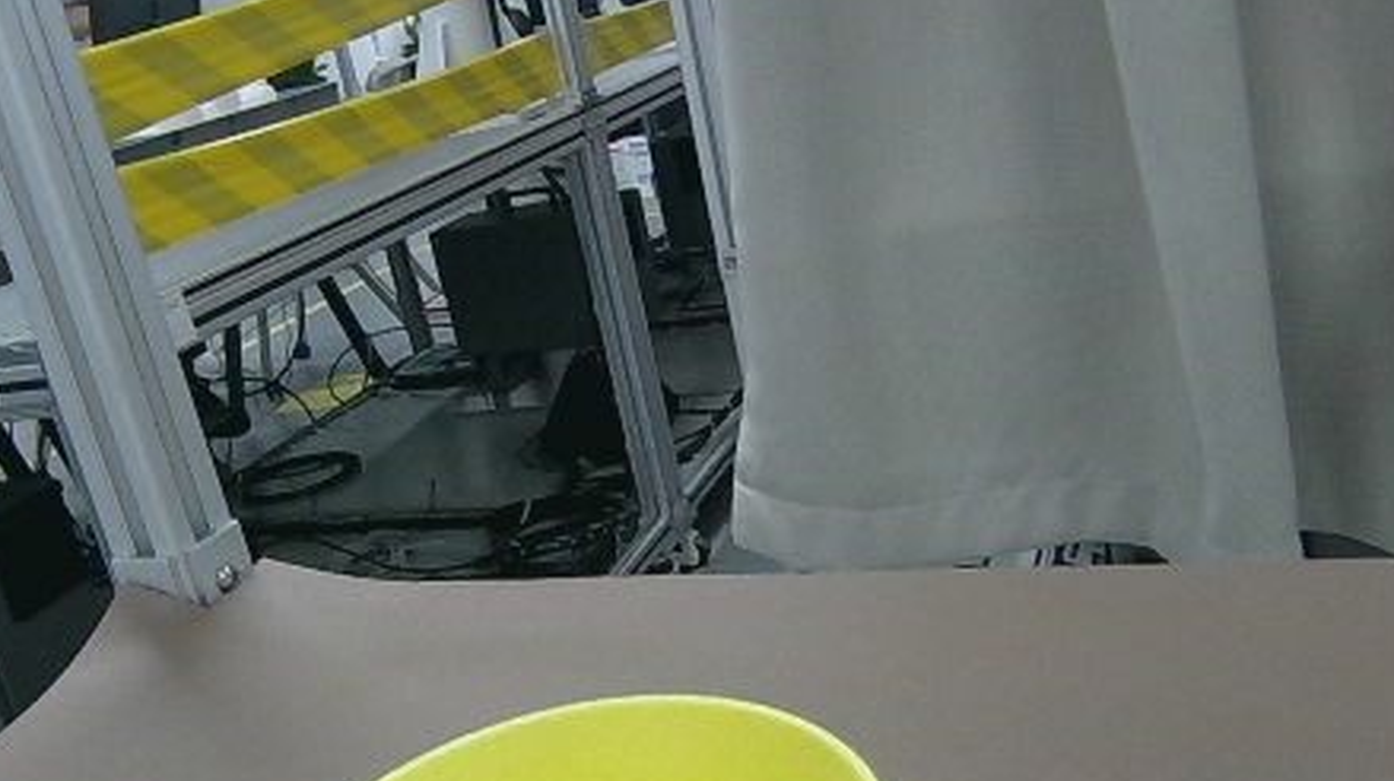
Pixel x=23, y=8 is 21cm above the table.
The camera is 18cm above the table.
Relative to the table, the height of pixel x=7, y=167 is 17cm.
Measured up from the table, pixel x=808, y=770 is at 8cm.
